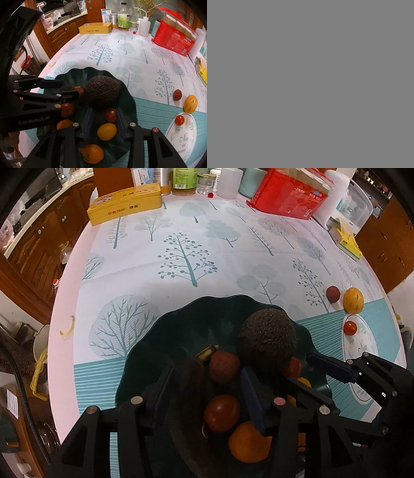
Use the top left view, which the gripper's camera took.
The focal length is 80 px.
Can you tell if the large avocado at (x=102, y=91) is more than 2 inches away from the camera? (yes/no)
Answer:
yes
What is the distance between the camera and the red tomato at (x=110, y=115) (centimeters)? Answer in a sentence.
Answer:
The depth of the red tomato at (x=110, y=115) is 13.6 centimeters.
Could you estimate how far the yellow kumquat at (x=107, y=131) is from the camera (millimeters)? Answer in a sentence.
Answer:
Measured from the camera, the yellow kumquat at (x=107, y=131) is 117 millimeters away.
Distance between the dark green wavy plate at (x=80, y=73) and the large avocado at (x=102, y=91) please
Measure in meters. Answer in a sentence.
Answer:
From the dark green wavy plate at (x=80, y=73) to the large avocado at (x=102, y=91) it is 0.098 meters.
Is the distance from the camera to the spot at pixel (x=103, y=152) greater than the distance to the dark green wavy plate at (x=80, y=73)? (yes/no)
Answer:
no
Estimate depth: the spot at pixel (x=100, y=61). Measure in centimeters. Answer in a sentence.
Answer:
From the viewpoint of this photo, the spot at pixel (x=100, y=61) is 24.0 centimeters away.
